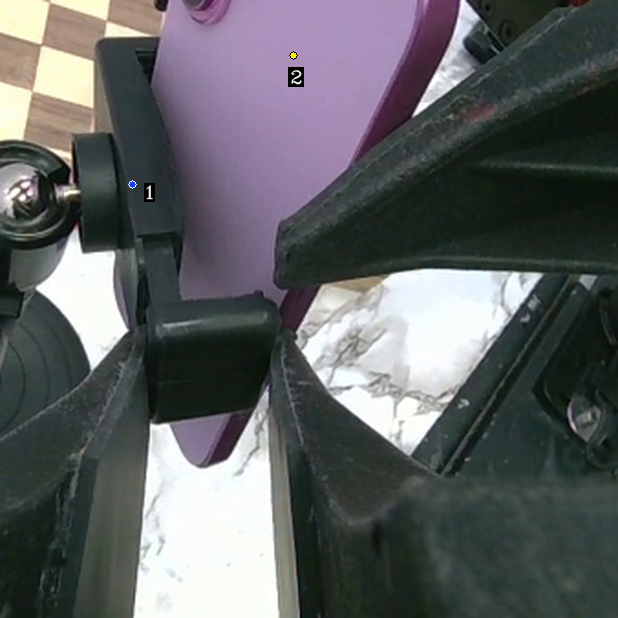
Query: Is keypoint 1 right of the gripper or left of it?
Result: left
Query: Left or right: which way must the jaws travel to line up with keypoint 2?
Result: right
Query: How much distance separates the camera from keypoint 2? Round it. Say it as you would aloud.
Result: twelve centimetres
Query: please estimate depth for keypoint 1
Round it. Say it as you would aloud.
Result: fifteen centimetres
